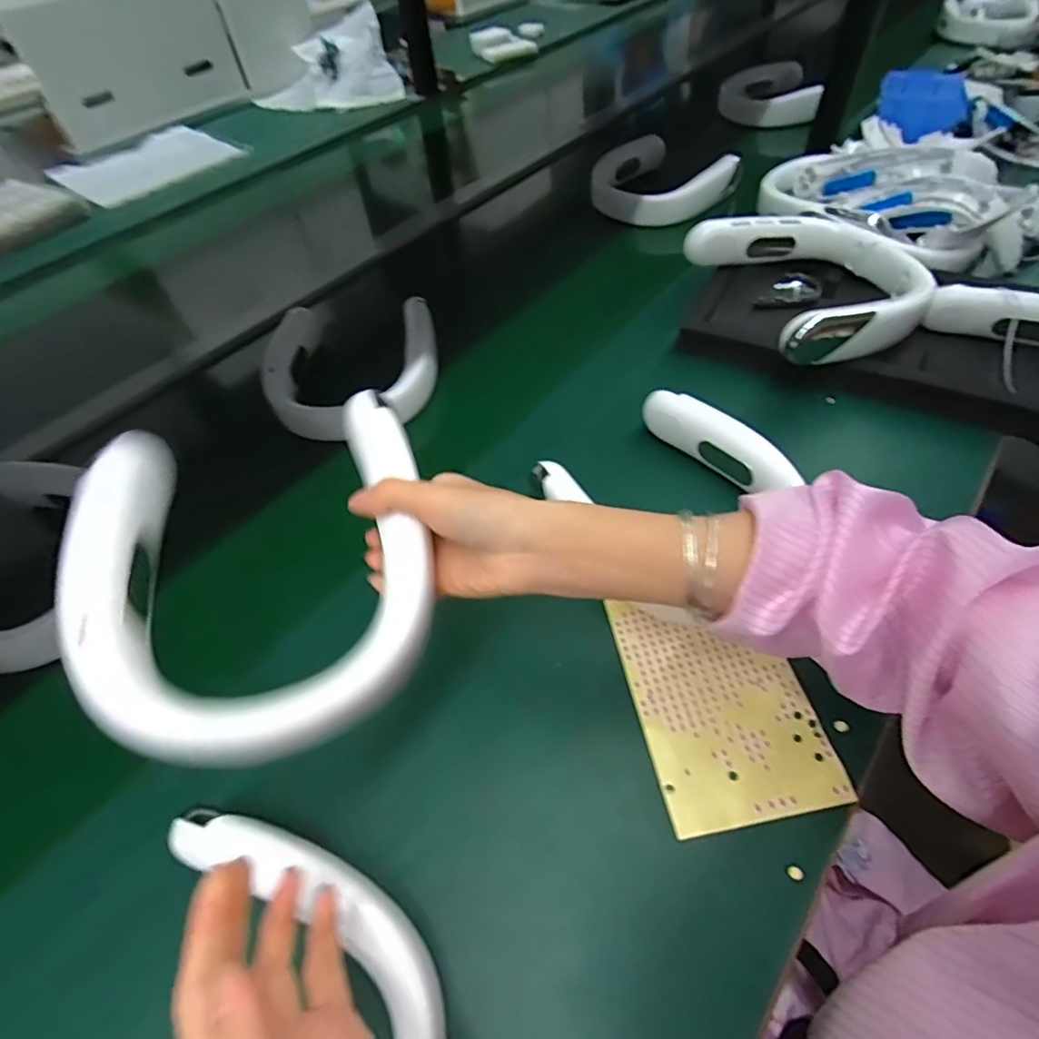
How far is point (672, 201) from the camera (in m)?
0.838
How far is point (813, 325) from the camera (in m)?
0.573
